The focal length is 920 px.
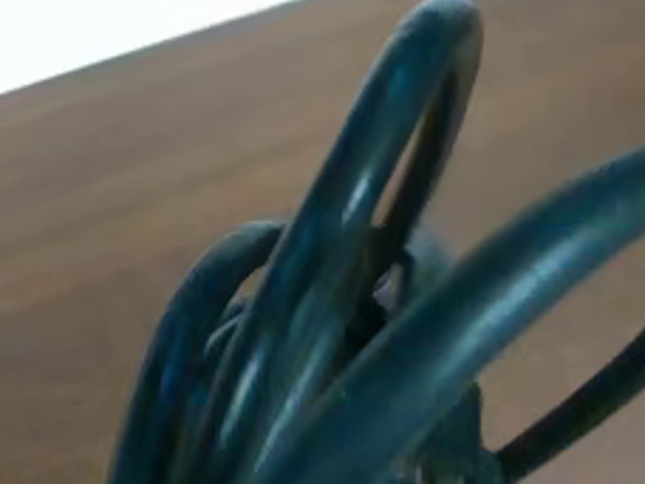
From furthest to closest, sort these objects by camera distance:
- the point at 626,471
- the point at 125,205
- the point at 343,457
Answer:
the point at 125,205, the point at 626,471, the point at 343,457

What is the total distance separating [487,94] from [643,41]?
109 mm

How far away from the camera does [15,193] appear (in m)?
0.492

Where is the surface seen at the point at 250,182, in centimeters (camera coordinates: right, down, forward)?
(-4.1, -3.3, 51.0)

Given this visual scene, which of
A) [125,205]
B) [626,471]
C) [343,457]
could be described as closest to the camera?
[343,457]

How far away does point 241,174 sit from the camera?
1.684 ft

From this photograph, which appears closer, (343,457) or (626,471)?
(343,457)

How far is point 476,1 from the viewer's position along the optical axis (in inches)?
23.82

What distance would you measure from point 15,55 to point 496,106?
0.282 meters

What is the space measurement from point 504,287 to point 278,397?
0.95 inches

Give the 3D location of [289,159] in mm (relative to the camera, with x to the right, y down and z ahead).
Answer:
(-20, -46, 522)

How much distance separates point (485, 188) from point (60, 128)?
241 millimetres

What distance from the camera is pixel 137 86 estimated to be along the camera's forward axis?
21.37 inches

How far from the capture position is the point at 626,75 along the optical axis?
0.578 m

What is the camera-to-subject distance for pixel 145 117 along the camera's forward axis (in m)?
0.530

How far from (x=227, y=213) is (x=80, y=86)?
0.425 ft

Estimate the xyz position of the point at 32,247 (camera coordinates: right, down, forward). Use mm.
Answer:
(-155, 3, 473)

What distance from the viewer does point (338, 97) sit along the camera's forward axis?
21.70 inches

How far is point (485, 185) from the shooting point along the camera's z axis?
0.522 metres

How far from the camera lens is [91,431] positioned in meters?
0.420

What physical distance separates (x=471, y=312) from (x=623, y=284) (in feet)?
1.431
